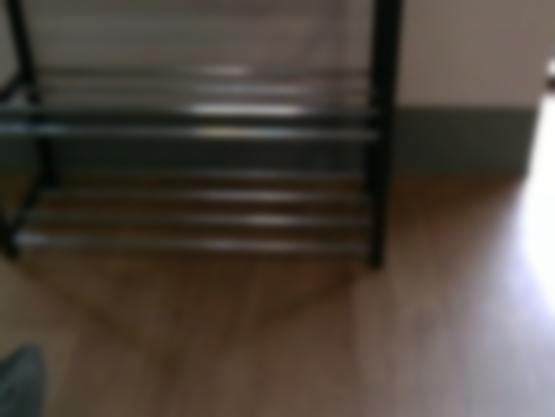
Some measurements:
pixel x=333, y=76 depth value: 1056 mm
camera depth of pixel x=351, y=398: 753 mm
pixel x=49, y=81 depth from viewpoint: 1088 mm
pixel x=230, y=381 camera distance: 775 mm
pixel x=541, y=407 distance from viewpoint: 738 mm
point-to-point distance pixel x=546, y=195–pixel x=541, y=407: 456 mm
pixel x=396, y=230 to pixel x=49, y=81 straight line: 566 mm
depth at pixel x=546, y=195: 1106 mm
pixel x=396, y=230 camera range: 1019 mm
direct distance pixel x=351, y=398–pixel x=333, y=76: 498 mm
